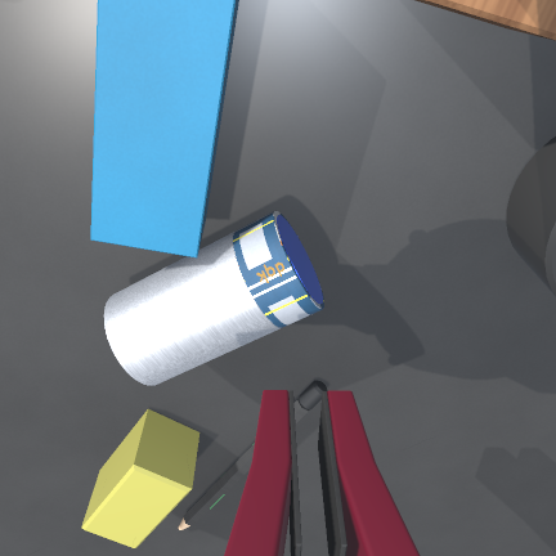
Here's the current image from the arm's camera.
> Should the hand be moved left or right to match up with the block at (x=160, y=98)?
For the block at (x=160, y=98), it's left.
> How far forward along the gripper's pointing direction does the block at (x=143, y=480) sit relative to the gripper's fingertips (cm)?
Roughly 3.2 cm ahead of the tips.
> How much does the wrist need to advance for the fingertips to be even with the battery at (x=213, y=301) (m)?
0.031 m from the fingertips.
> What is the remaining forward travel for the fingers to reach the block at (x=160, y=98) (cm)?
I'd say 3.6 cm.
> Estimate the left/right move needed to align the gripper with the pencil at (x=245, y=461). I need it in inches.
I'd say 0.7 in to the left.
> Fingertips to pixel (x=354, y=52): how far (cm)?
I estimate 9.9 cm.
